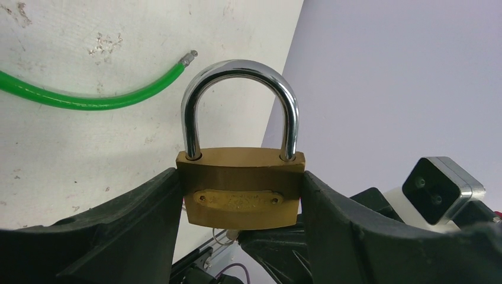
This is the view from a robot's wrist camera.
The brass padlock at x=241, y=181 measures 54 mm across.
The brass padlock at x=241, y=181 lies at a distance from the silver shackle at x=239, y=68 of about 54 mm.
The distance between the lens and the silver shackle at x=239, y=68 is 106 mm.
